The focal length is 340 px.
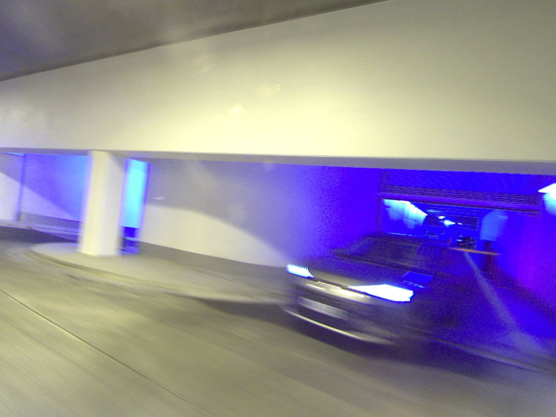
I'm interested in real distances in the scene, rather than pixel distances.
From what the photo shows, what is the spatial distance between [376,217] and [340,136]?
7421 millimetres

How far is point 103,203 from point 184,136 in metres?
2.76

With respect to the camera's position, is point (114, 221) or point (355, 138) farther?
point (114, 221)

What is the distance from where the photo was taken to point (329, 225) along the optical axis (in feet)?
27.9

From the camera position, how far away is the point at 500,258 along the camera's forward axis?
14954 mm

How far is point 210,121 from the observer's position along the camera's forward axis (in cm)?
602

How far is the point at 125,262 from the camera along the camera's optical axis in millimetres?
7722

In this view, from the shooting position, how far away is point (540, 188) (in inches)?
374

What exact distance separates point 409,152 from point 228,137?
9.61 ft

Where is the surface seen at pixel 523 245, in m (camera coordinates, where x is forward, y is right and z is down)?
(10.75, 7.68, 1.12)

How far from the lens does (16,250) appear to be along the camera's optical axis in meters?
8.04

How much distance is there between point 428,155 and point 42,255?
7.66 metres

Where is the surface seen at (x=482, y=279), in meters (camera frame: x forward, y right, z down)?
(13.32, 7.96, 2.65)

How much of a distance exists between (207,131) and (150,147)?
148cm

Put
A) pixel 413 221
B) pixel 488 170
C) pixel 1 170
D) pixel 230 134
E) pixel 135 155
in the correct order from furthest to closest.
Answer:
pixel 413 221, pixel 1 170, pixel 135 155, pixel 230 134, pixel 488 170

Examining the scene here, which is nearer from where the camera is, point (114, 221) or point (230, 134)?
point (230, 134)

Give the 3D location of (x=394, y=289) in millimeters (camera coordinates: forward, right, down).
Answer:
(4278, 1458, 978)

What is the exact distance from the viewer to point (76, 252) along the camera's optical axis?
8154mm

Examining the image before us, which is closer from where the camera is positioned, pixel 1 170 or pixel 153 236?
pixel 153 236

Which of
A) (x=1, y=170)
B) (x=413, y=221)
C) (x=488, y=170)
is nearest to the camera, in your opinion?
(x=488, y=170)

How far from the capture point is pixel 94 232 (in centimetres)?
761

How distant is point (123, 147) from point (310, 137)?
433 centimetres

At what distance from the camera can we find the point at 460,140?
13.3 ft
